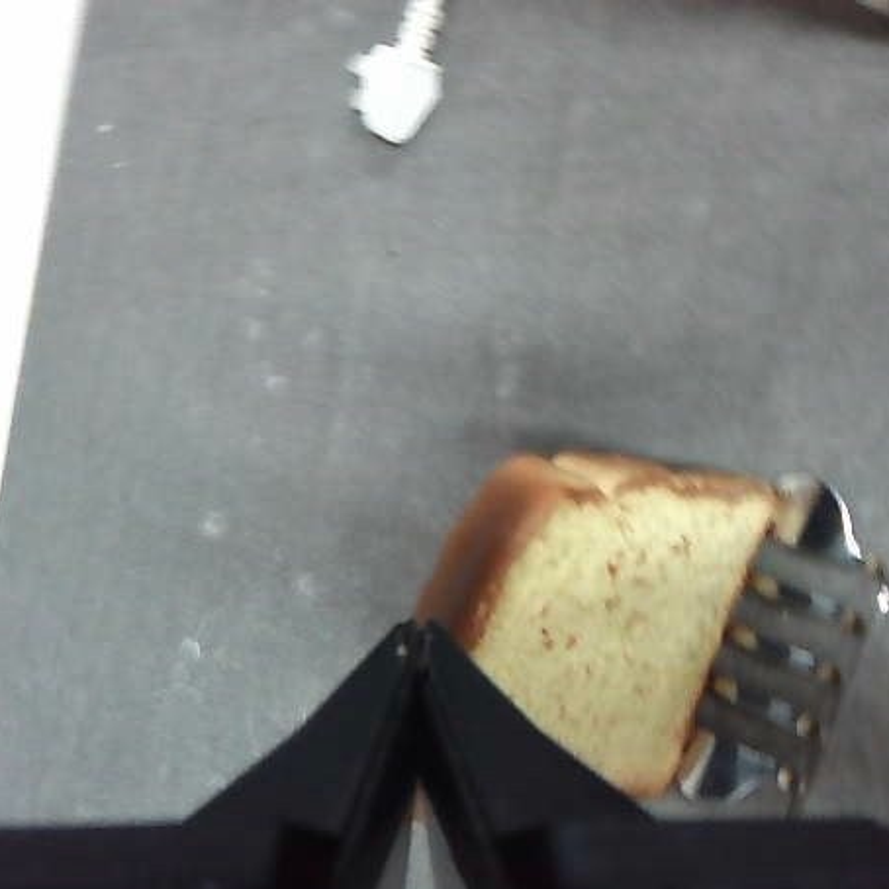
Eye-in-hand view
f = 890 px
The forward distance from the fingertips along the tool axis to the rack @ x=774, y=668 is 14.2 cm.
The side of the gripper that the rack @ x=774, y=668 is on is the right.
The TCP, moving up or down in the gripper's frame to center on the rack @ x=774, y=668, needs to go 9.5 cm down.
